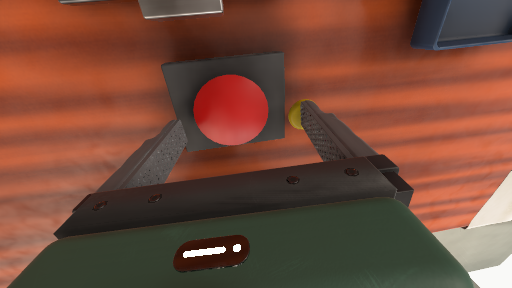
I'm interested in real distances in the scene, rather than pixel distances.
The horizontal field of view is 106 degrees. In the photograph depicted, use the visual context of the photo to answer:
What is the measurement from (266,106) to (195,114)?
65 millimetres

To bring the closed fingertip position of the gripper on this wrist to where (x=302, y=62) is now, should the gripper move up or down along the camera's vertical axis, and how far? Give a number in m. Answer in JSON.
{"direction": "up", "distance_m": 0.065}

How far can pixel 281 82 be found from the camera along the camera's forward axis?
18.9cm

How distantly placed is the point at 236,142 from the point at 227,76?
0.063 meters

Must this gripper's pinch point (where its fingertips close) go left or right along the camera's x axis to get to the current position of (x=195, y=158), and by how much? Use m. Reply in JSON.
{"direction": "left", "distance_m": 0.062}

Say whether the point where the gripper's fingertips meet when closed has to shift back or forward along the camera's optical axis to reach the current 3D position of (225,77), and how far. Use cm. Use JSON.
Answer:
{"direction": "back", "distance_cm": 2.2}

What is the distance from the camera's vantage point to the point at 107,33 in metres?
0.169

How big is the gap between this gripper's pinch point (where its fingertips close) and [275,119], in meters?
0.042

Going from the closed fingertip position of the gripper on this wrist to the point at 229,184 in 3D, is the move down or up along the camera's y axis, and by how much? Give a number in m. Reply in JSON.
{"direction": "down", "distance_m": 0.036}

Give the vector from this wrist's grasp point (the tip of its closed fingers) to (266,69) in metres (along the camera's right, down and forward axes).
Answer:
(0.023, -0.049, -0.003)

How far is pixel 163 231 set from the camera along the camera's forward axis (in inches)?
2.23

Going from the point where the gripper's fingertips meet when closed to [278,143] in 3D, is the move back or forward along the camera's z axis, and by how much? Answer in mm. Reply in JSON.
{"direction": "forward", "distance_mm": 66}

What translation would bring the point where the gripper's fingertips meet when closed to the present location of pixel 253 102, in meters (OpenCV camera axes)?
(0.011, -0.016, -0.011)

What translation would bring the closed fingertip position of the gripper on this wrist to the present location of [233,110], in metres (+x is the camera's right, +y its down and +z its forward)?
(-0.007, -0.009, -0.013)

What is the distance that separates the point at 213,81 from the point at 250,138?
64 millimetres

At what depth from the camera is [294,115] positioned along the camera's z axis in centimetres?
18.2

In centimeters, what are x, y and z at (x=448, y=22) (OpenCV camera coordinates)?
(18.7, -11.8, 18.9)

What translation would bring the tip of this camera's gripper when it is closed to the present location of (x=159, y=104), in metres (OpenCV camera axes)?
(-0.088, -0.021, 0.020)

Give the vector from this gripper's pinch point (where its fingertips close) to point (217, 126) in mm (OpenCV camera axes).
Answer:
(-22, 5, -7)

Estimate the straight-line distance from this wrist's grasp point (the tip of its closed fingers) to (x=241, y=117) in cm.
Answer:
0.9
